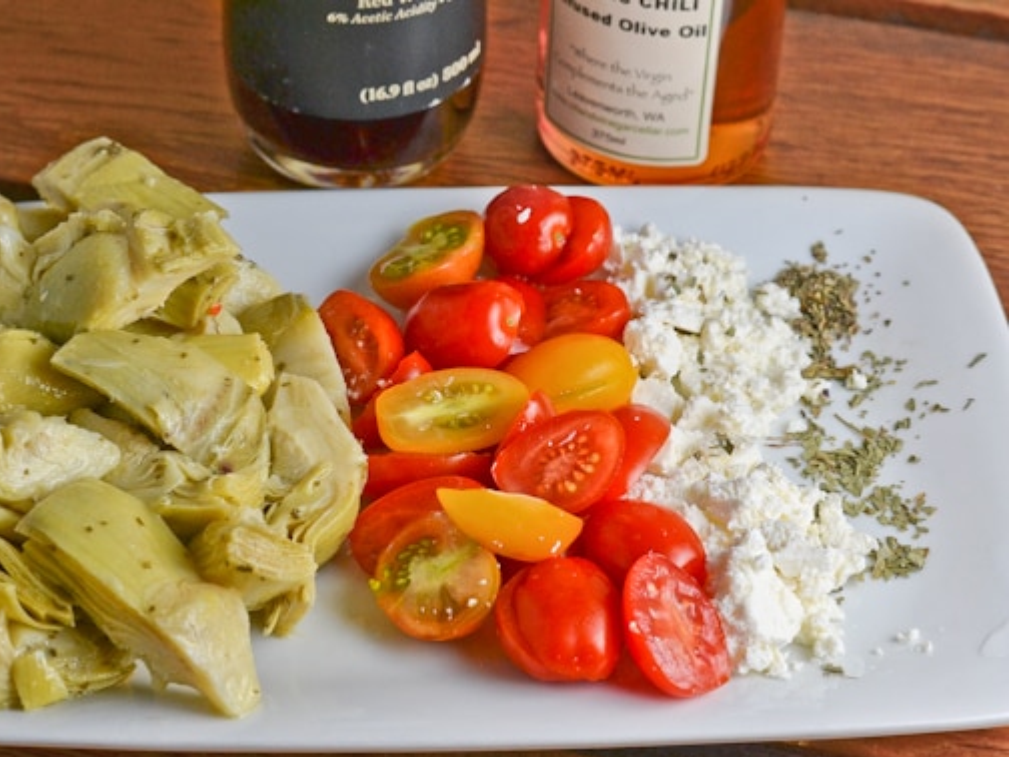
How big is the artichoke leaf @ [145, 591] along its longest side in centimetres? 5.2 cm
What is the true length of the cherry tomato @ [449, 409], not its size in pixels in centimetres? 3.1 cm
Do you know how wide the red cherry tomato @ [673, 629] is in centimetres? 1.8 cm
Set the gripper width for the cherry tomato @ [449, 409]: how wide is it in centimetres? 1.6 cm
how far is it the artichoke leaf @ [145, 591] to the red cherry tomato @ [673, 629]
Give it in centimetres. 9.8 cm
